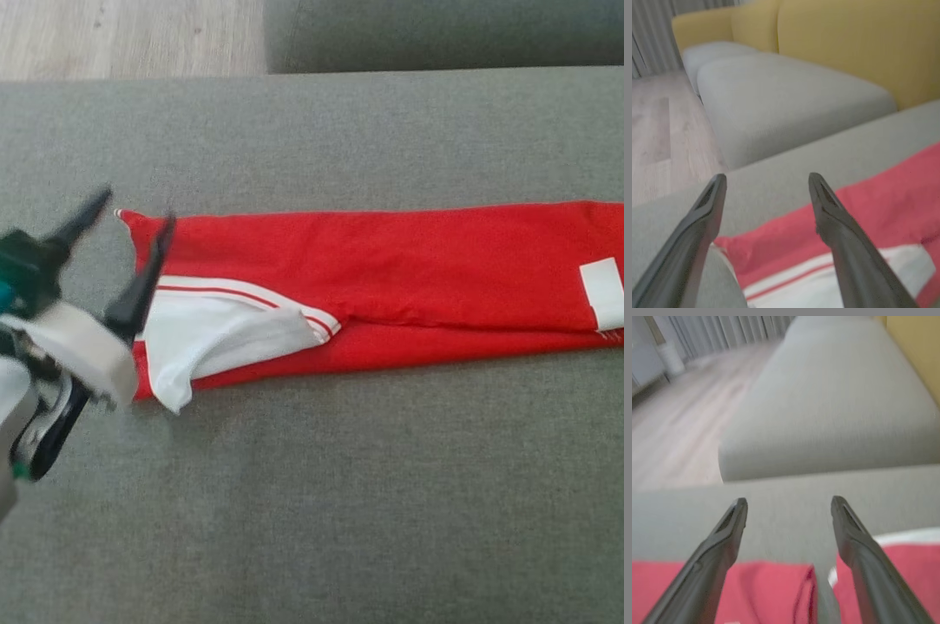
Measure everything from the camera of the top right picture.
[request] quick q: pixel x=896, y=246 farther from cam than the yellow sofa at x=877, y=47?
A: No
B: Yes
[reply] A
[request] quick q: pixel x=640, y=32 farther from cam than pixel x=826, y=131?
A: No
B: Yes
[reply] B
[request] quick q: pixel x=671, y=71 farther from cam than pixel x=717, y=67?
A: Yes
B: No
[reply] A
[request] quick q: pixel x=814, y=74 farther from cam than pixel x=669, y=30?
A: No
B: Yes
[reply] A
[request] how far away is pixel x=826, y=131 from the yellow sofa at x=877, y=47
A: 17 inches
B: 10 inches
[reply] A
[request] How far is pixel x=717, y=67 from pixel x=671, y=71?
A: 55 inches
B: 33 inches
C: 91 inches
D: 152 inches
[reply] C
